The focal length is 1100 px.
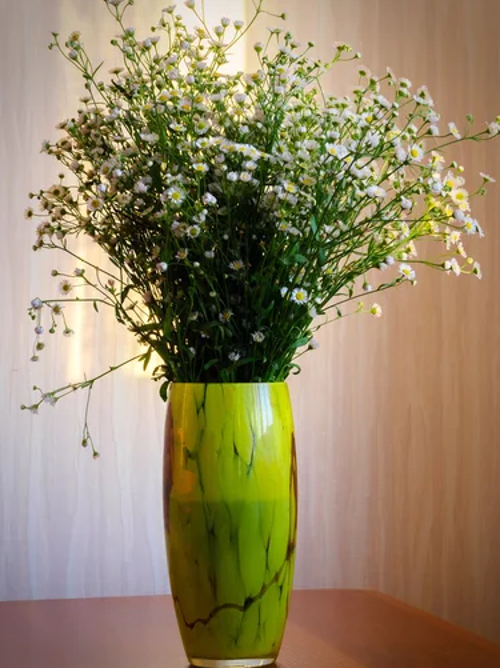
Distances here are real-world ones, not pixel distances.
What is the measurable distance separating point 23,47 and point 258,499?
1523 millimetres

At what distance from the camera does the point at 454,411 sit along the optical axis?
2514 mm

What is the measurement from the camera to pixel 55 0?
235cm

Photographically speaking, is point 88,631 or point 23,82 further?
point 23,82

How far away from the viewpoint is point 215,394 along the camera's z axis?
1.13 m

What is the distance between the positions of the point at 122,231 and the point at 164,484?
0.27 m

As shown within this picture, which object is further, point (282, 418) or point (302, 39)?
point (302, 39)

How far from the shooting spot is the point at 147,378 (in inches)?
94.2

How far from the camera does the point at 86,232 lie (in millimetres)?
1214

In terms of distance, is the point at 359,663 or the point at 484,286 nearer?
the point at 359,663

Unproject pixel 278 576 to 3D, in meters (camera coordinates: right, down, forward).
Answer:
(0.03, 0.25, 1.14)

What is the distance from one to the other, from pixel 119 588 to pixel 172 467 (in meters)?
1.30

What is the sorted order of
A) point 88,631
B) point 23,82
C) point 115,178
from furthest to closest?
1. point 23,82
2. point 88,631
3. point 115,178

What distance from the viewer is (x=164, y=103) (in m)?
1.14

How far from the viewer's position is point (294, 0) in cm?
247

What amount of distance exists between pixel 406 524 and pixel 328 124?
1.54 metres

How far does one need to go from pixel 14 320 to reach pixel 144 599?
96 cm

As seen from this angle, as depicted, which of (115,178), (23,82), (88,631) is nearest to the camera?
(115,178)

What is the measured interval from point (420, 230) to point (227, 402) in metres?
0.29

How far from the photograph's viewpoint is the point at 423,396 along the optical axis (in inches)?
98.7

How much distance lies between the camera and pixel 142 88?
1159 mm

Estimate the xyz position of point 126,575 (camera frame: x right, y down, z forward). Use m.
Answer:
(-0.27, 0.52, 2.37)

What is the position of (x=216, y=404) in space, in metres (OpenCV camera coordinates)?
(-0.03, 0.07, 1.13)
